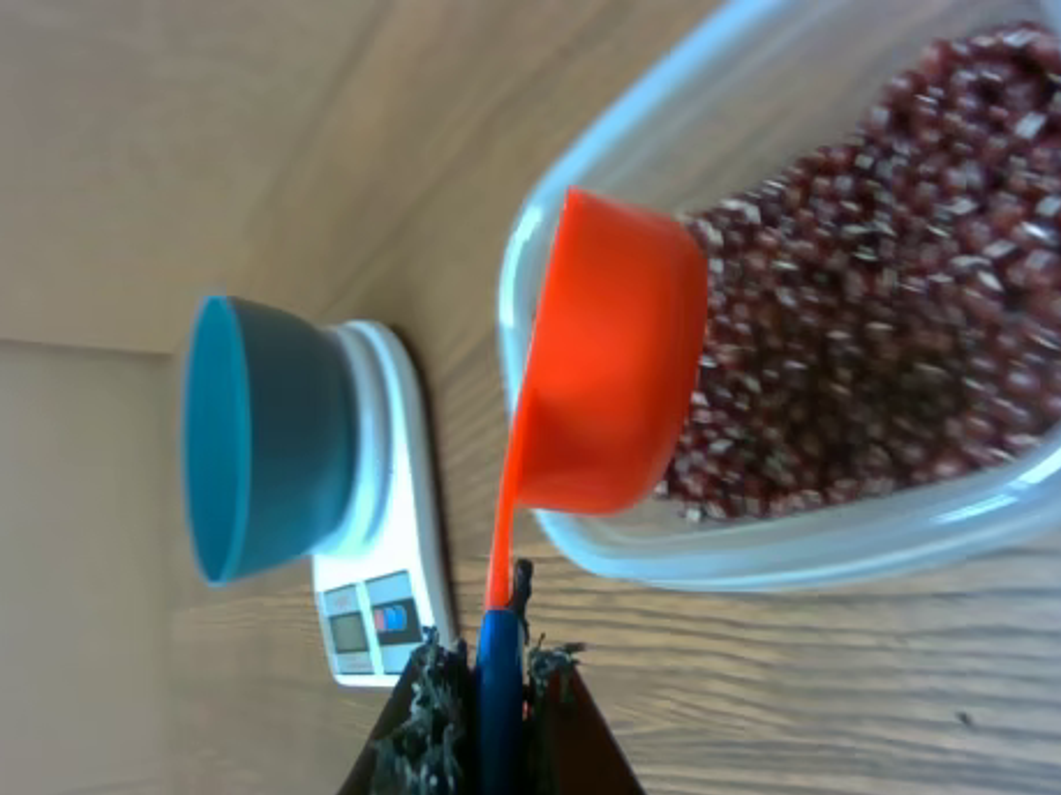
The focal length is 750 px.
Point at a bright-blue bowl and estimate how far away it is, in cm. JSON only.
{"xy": [269, 391], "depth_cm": 36.9}
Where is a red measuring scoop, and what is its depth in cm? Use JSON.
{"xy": [622, 303], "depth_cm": 13.1}
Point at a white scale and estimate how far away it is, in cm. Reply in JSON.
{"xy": [380, 592], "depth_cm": 42.7}
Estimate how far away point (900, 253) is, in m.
0.18
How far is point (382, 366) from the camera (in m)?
0.42
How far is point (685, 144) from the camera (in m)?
0.19
